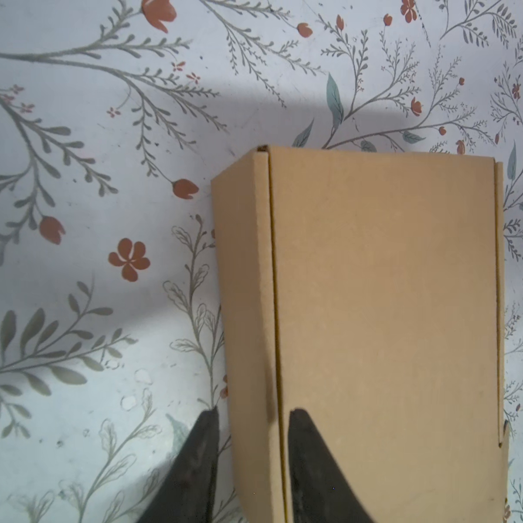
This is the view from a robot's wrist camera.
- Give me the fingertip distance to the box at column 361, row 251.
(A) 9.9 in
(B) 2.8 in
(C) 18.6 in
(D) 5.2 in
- (B)
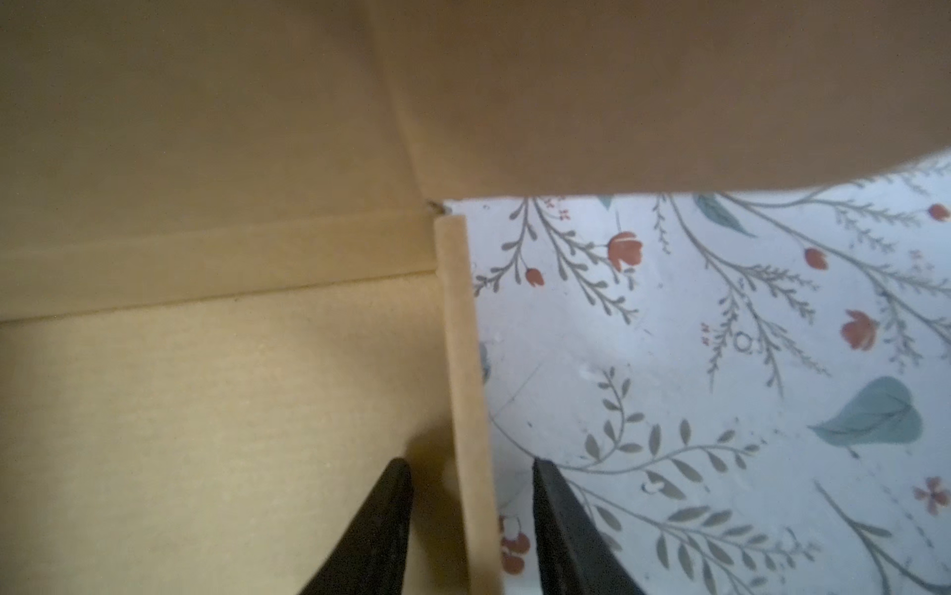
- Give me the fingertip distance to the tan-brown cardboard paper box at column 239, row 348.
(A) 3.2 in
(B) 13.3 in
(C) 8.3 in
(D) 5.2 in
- (A)
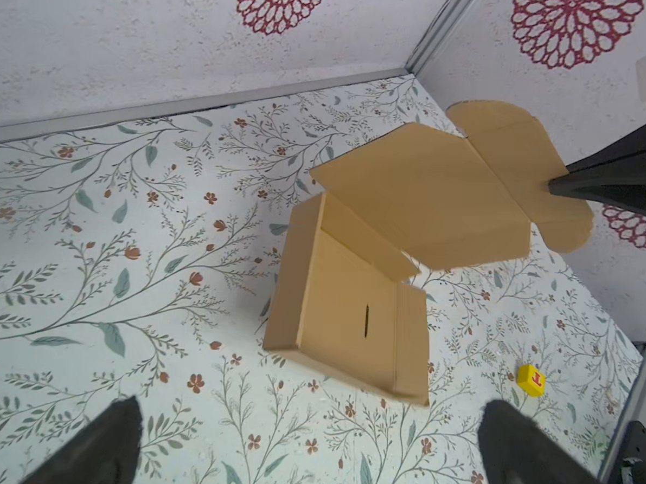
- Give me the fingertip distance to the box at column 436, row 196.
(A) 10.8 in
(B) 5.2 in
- (A)
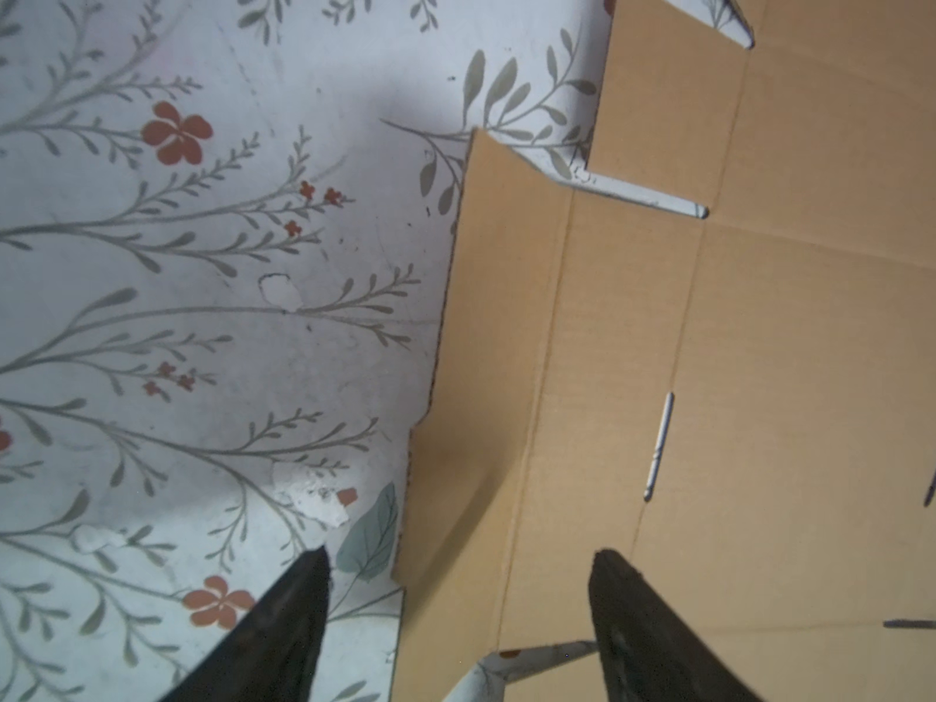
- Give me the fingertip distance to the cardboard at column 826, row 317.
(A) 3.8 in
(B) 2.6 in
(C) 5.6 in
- (C)
